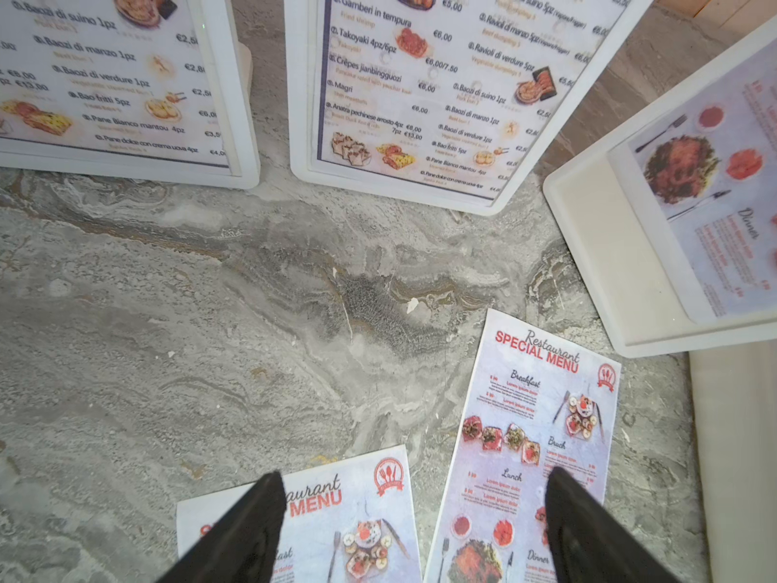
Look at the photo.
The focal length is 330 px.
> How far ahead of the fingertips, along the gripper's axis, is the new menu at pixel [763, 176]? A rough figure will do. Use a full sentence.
Along where the gripper points, the separation between its tips and the new menu at pixel [763, 176] is 14 cm.
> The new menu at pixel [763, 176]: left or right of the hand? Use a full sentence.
Relative to the end effector, the new menu at pixel [763, 176] falls on the right.
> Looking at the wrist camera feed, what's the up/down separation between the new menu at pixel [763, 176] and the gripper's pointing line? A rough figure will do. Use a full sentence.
In the eye-in-hand camera, the up/down gap between the gripper's aim and the new menu at pixel [763, 176] is 6 cm up.
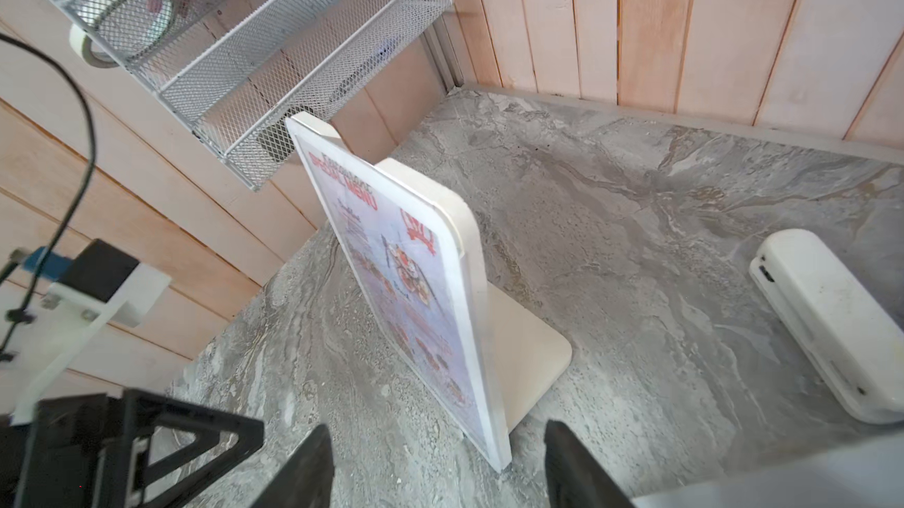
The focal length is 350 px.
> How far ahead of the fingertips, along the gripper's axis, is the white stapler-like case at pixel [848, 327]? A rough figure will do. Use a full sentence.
Along where the gripper points, the separation between its tips and the white stapler-like case at pixel [848, 327] is 9 cm.
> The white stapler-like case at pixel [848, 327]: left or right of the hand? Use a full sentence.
Relative to the end effector, the white stapler-like case at pixel [848, 327] falls on the right.
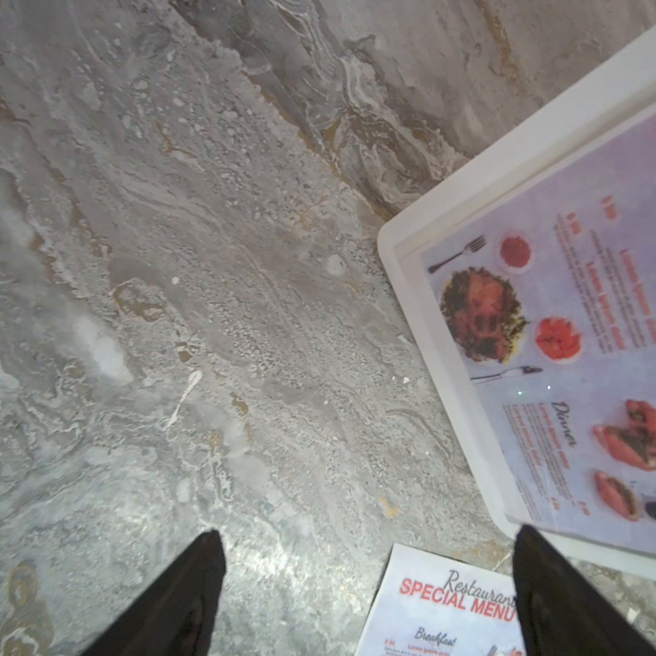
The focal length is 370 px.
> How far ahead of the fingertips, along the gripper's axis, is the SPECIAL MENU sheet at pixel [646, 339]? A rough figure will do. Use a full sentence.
Along where the gripper points, the separation between its tips and the SPECIAL MENU sheet at pixel [646, 339] is 5 cm.
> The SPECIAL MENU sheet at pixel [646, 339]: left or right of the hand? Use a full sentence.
Relative to the end effector, the SPECIAL MENU sheet at pixel [646, 339] falls on the right.
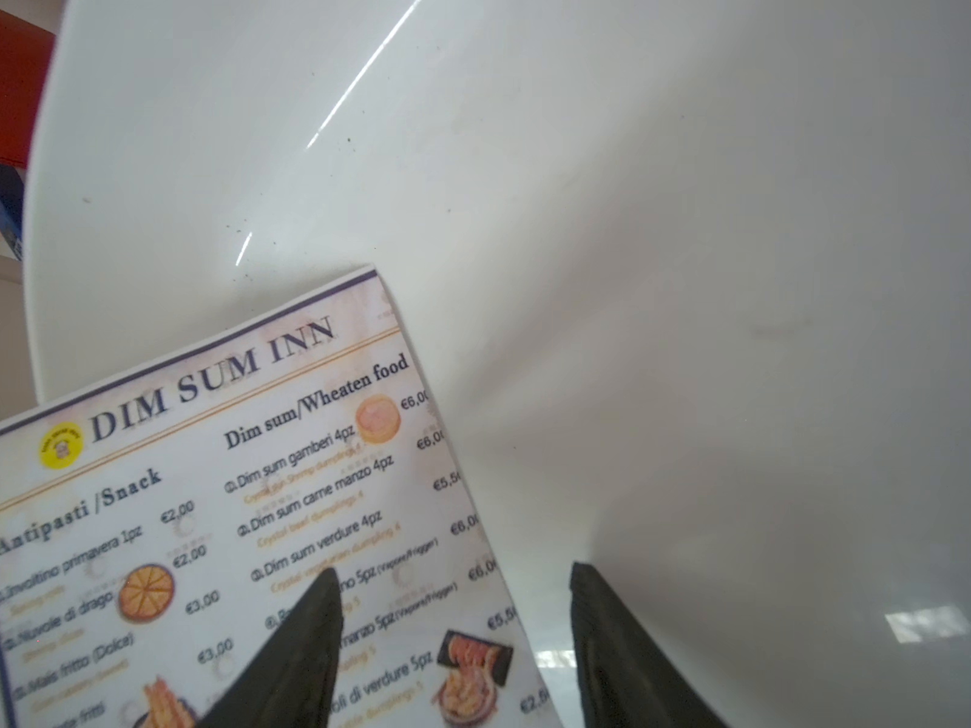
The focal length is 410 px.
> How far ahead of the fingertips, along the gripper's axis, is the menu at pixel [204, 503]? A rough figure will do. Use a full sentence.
Along where the gripper points, the separation between its tips and the menu at pixel [204, 503] is 3 cm.
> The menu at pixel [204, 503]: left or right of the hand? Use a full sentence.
Relative to the end effector, the menu at pixel [204, 503] falls on the left.
